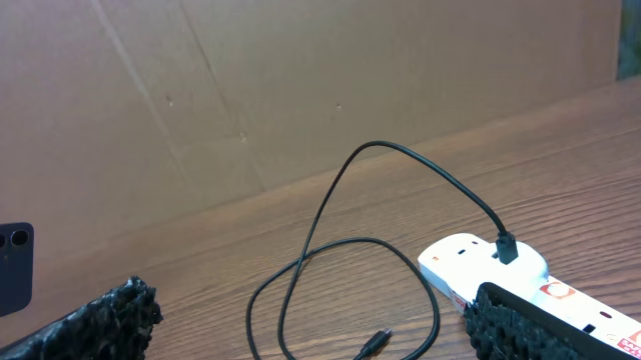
Claim one: the phone sits left of the white power strip. Claim two: the phone sits right of the white power strip. Which claim is true, the second claim or the first claim?
=> The first claim
A point one quarter of the way from the white power strip toward the phone lies on which side of the white power strip, right or left?
=> Left
